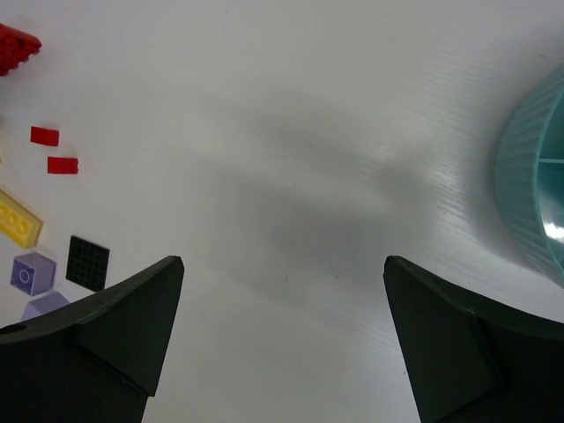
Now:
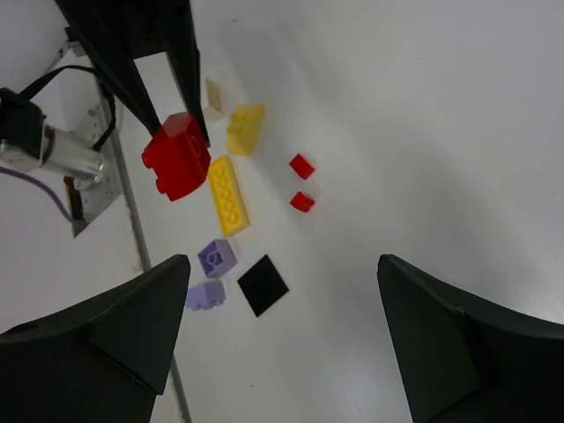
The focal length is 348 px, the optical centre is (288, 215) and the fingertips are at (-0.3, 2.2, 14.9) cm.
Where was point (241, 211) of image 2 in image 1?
[26, 217]
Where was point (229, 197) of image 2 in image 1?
[7, 213]
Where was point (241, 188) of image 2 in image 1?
[14, 196]
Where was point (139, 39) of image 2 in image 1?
out of view
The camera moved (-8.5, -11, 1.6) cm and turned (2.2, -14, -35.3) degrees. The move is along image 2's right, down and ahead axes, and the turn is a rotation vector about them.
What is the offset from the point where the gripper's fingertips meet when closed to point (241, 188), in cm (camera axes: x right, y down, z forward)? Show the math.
Match in image 1: (14, 196)
Lens distortion: small
Corrected for the turn = (14, 196) rotated by (-2.2, 14, 35.3) degrees = (175, 100)
Disparity in y = 100 - 188 = -88 px
Pixels from centre = 100 - 215 = -115 px
Depth = (focal length * move down - pixels from centre * move ahead) / disparity = (348 * (-11) - (-115) * 1.6) / (-88) = (-3828 - (-184)) / (-88) = -3644 / (-88) = 41.4 cm
Right of the camera = (x - centre x) * depth / focal length = (241 - 288) * 41.4 / 348 = -5.6 cm
Down from the camera = (y - centre y) * depth / focal length = (188 - 215) * 41.4 / 348 = -3.2 cm
From the fingertips = (right, down, depth) - fingertips = (-5.6, -3.2, 41.4) - (-0.3, 2.2, 14.9) = (-5.3, -5.4, 26.5) cm
Between the fingers? no
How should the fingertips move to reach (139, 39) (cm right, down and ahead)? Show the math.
Match in image 1: out of view, so can't triangulate
Depth ~ 22.4 cm
Right of the camera ~ -9.7 cm
Down from the camera ~ -11.5 cm
From the fingertips = (right, down, depth) - fingertips = (-9.7, -11.5, 22.4) - (-0.3, 2.2, 14.9) = (-9.4, -13.7, 7.5) cm
Between the fingers? no
